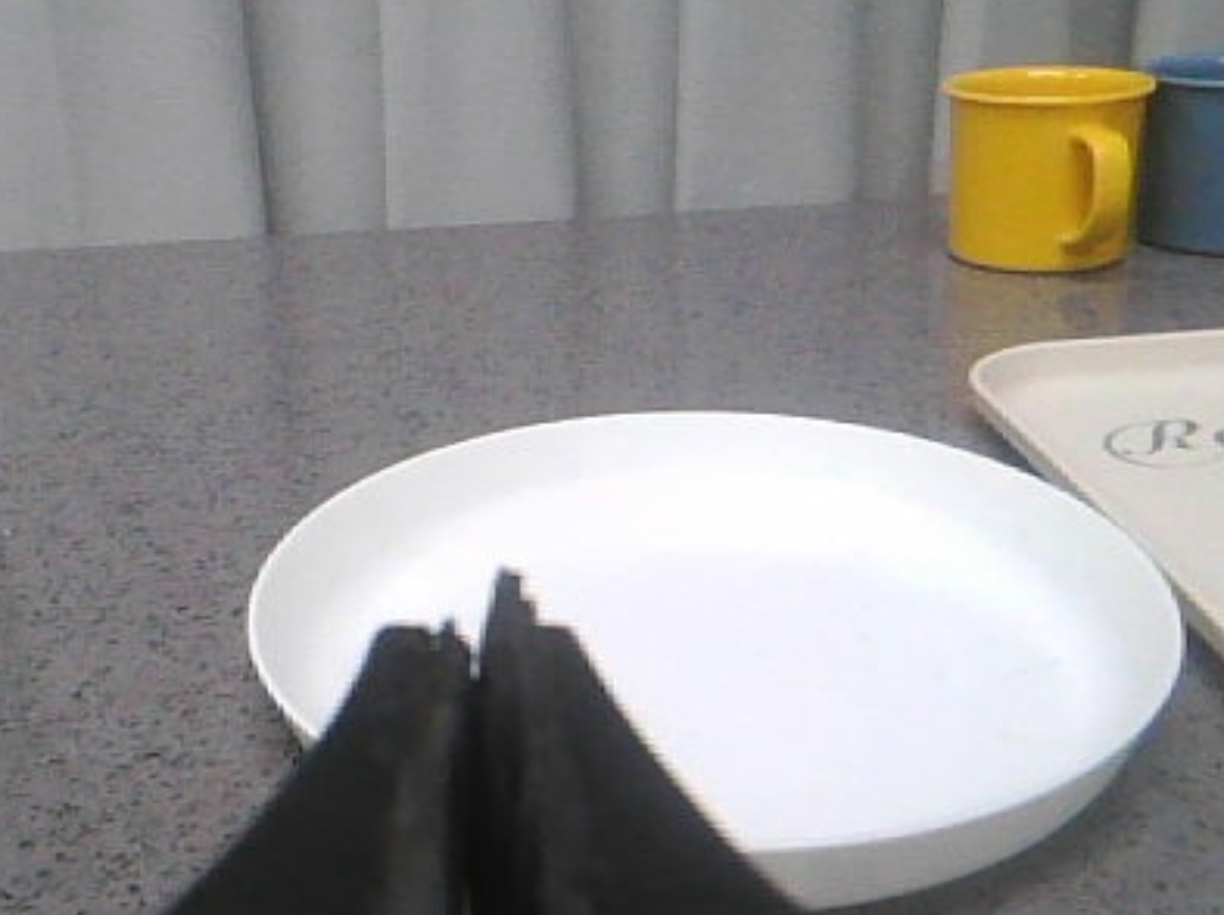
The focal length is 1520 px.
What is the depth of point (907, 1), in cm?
70.1
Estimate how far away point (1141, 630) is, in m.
0.302
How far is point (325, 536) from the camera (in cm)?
35.5
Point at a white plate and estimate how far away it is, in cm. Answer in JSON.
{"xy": [892, 655], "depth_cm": 32.4}
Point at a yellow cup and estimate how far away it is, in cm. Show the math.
Pixel: (1044, 135)
Edges: (951, 168), (1135, 168)
Span in pixels = 1135 − 951 = 184 px
Actual span ≈ 7.1 cm
Depth = focal length × actual span / span in pixels = 1520 × 7.1 / 184 = 58.7 cm
